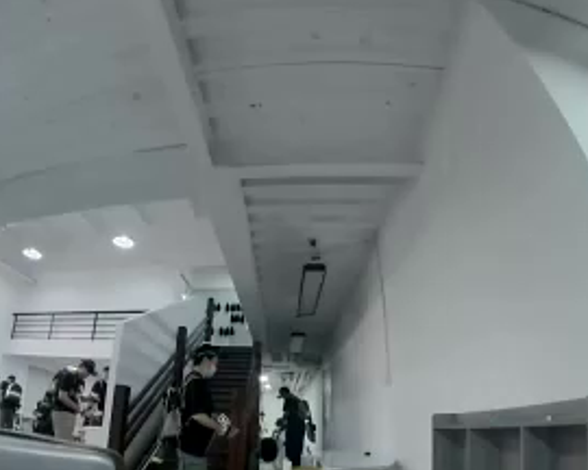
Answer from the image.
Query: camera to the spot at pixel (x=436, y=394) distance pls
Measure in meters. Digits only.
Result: 1.62
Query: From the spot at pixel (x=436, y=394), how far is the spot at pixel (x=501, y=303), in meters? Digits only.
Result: 0.73
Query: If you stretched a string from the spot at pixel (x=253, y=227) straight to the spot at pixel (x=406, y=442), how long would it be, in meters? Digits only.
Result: 2.12
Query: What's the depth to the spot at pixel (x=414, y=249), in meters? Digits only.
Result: 2.19
